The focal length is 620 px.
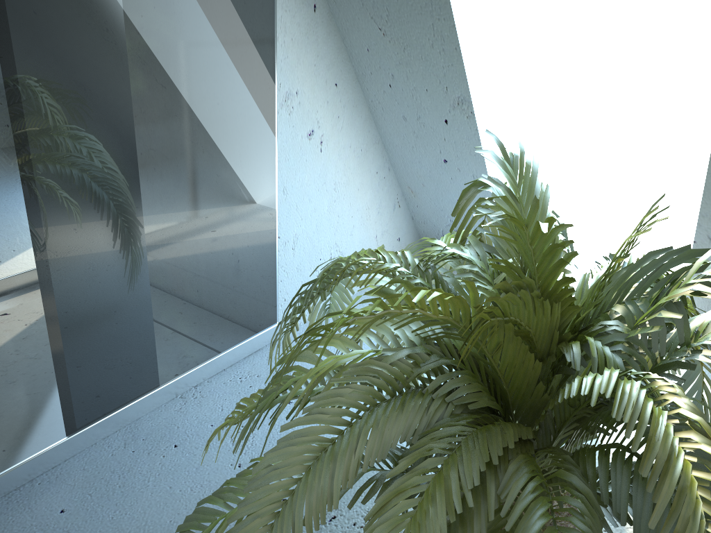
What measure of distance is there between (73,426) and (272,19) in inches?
46.6

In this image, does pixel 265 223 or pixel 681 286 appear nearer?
pixel 681 286

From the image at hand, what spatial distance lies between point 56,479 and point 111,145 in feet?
2.62

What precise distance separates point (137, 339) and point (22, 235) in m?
0.43

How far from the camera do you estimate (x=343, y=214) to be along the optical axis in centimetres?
223

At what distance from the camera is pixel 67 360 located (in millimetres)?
1452

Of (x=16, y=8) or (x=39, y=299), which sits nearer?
(x=16, y=8)

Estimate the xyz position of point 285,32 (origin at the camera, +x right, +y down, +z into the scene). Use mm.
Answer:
(-199, -663, 1742)

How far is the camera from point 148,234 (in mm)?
1546

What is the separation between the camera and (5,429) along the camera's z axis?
53.9 inches

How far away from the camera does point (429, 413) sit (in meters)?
0.88

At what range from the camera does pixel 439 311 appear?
0.86 metres

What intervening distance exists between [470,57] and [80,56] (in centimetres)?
105

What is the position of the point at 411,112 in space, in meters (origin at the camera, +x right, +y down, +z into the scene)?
(0.19, -0.52, 2.07)

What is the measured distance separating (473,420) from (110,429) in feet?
3.54

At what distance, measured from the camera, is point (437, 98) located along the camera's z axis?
195cm

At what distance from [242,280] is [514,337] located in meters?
1.18

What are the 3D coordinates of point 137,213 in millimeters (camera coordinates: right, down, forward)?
(-532, -129, 1500)

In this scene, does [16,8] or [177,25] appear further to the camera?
[177,25]

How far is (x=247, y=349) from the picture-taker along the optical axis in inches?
78.0

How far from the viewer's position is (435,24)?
5.59ft

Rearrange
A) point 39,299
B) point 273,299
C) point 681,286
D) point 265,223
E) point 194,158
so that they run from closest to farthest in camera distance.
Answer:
point 681,286
point 39,299
point 194,158
point 265,223
point 273,299

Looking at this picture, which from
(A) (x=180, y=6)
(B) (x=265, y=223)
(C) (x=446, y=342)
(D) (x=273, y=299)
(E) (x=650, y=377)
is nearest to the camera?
(E) (x=650, y=377)
